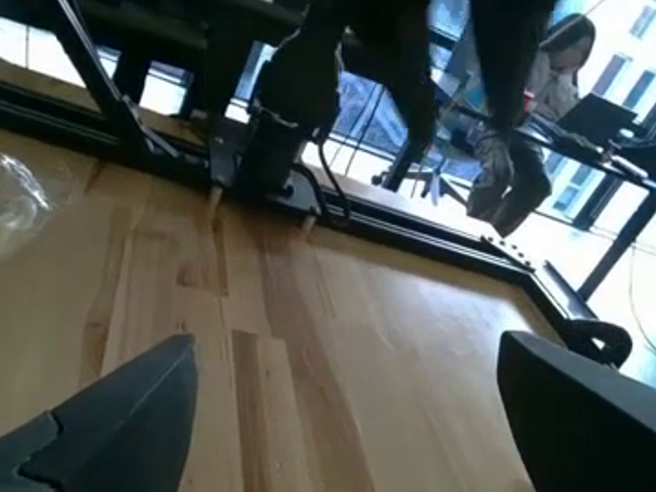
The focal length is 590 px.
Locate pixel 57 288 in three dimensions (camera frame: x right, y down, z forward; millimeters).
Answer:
(-186, 29, 397)

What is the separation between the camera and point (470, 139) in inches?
133.36

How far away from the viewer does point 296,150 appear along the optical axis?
626mm

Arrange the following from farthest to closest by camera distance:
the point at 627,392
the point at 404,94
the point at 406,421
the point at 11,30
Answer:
the point at 11,30 > the point at 406,421 > the point at 404,94 > the point at 627,392

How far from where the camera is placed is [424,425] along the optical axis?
0.445 metres

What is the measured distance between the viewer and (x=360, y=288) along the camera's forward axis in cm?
58.3

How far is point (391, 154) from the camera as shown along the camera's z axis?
127.39 inches

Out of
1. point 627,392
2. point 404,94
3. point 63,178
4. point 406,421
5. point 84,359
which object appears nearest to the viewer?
point 627,392

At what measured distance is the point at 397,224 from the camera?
75.4 centimetres

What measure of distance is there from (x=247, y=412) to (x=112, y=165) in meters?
0.319

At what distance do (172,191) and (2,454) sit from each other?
1.781ft

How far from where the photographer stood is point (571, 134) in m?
2.735

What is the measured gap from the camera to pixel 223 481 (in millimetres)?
323

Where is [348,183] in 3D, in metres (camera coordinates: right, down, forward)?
(0.026, -0.083, 0.792)

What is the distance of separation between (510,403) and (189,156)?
55.7 cm

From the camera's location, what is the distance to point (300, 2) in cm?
94.8

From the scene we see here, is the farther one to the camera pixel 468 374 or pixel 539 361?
pixel 468 374

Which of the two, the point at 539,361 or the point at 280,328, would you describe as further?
the point at 280,328

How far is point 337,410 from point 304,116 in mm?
301

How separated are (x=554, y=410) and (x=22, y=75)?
0.702 m

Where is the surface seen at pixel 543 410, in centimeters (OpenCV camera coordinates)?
(3.3, 2.5, 9.1)

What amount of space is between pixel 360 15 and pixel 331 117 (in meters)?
0.340

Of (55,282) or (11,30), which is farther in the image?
(11,30)
